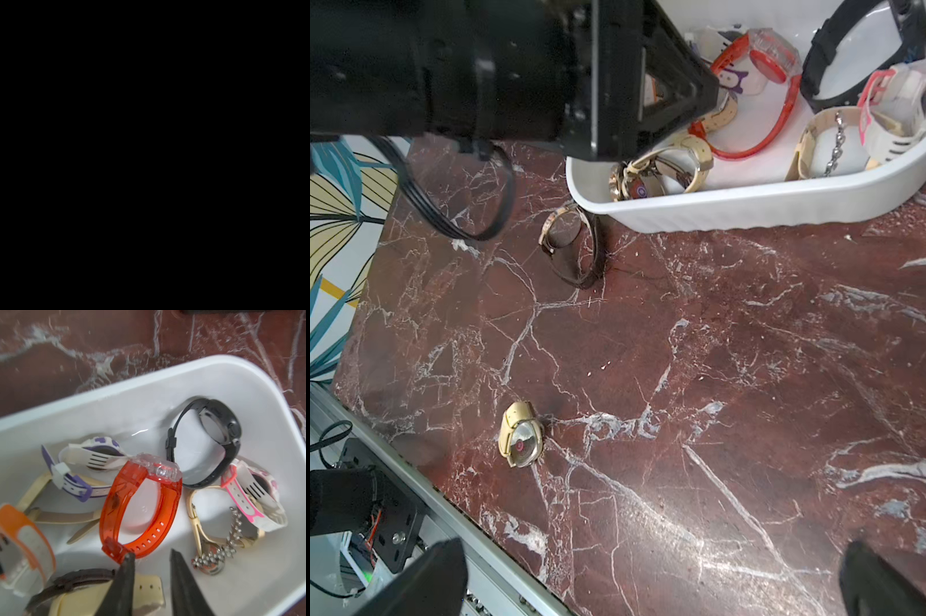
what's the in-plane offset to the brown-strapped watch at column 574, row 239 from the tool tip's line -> 0.070 m left and 0.001 m up.
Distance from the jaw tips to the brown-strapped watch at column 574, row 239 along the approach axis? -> 0.309 m.
